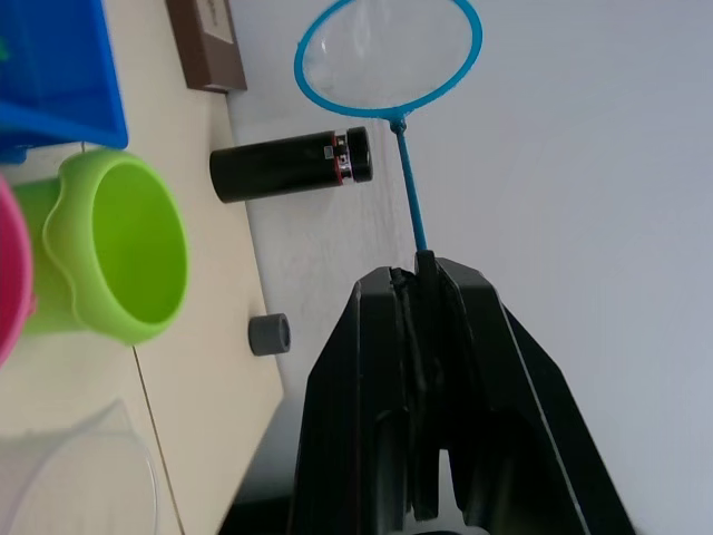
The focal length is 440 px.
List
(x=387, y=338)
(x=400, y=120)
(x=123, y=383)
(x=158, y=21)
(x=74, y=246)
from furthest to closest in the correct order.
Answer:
1. (x=158, y=21)
2. (x=123, y=383)
3. (x=74, y=246)
4. (x=400, y=120)
5. (x=387, y=338)

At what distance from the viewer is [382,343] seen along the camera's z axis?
6.6 cm

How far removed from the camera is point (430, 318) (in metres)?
0.075

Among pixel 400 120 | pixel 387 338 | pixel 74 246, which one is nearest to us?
pixel 387 338

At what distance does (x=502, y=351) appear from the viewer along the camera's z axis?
63 mm

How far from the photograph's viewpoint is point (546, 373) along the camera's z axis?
63 millimetres

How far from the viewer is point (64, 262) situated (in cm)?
23.5

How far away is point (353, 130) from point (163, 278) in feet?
1.126

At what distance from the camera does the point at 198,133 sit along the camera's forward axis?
0.591m

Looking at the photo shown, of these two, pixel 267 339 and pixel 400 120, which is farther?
pixel 267 339

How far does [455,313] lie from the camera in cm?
7.0

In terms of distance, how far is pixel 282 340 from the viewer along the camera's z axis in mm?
669

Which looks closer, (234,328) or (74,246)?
(74,246)

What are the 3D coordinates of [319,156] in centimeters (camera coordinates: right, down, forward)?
(-4.8, -13.8, 56.3)

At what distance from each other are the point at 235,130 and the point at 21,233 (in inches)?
21.00

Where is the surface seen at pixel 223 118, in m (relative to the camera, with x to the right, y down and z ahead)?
(-0.208, -0.227, 0.679)

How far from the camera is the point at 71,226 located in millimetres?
233

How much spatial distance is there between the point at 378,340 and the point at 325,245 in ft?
2.214

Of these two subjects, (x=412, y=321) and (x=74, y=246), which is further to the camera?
(x=74, y=246)

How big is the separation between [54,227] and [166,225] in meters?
0.084

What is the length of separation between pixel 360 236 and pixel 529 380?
2.203ft

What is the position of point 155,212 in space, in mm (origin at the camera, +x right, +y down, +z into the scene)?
(-143, -37, 309)

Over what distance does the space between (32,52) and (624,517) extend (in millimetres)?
391
